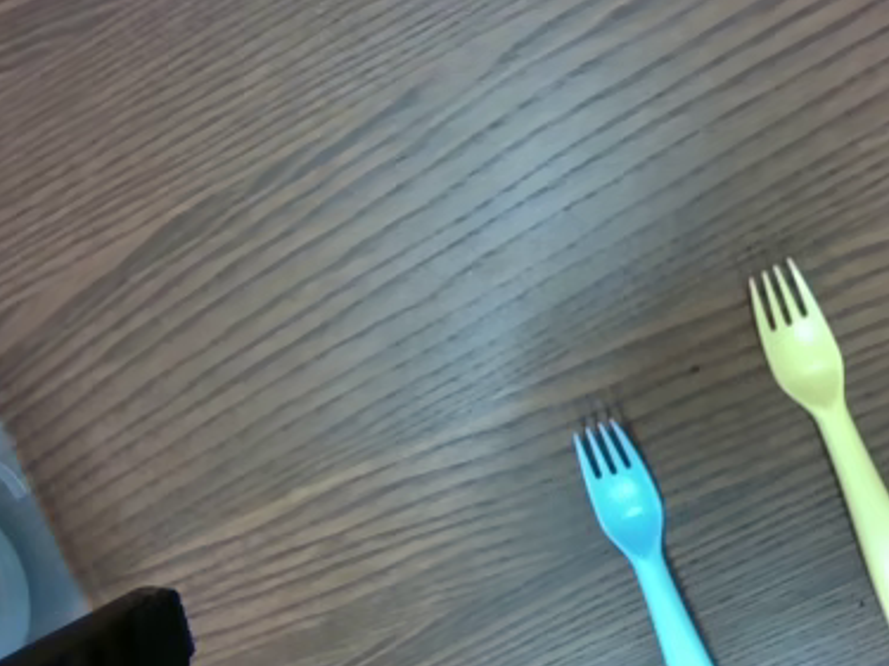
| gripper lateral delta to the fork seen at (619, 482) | right by 1.1 in |
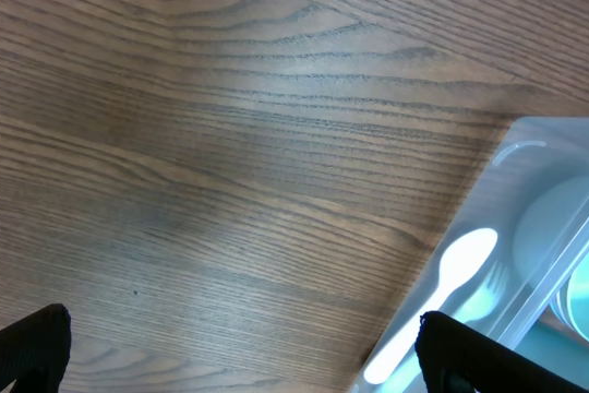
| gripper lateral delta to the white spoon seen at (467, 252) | right by 6.6 in |
